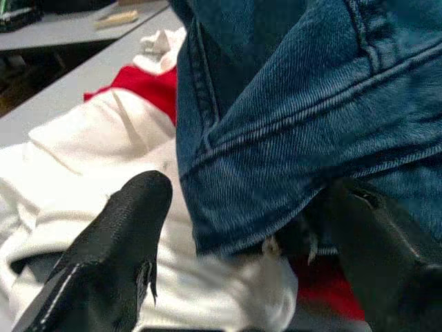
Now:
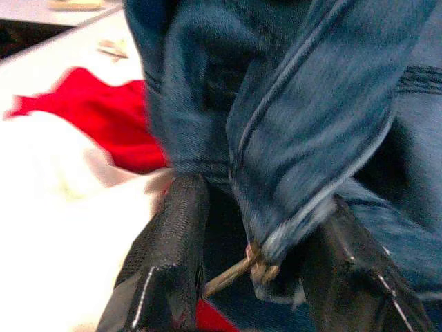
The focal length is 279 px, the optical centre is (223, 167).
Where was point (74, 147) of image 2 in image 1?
[142, 110]
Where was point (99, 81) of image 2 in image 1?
[146, 74]
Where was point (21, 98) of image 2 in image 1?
[85, 95]
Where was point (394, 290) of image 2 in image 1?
on the gripper
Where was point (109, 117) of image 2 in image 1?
[163, 94]
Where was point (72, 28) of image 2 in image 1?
[114, 39]
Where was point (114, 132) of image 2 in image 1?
[169, 106]
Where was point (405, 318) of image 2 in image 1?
on the gripper
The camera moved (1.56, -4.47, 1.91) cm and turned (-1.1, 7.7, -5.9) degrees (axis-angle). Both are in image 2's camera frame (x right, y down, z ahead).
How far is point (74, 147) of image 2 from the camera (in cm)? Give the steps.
Same point in image 1: (142, 110)
Lens distortion: small
Corrected for the turn = (142, 110) rotated by (1.1, -7.7, 5.9) degrees = (106, 91)
Shift in y = 91 - 147 = -56 px
Pixels from centre = 91 - 167 = -76 px
Depth = (focal length × move down - pixels from centre × move ahead) / shift = (279 × (-4.47) - (-76) × 1.91) / (-56) = (-1247.13 - (-145.16)) / (-56) = -1101.97 / (-56) = 19.7 cm
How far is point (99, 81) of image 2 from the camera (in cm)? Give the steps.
Same point in image 1: (146, 74)
Lens distortion: small
Corrected for the turn = (146, 74) rotated by (1.1, -7.7, 5.9) degrees = (114, 54)
Shift in y = 54 - 81 = -27 px
Pixels from centre = 54 - 167 = -113 px
Depth = (focal length × move down - pixels from centre × move ahead) / shift = (279 × (-4.47) - (-113) × 1.91) / (-27) = (-1247.13 - (-215.83)) / (-27) = -1031.3 / (-27) = 38.2 cm
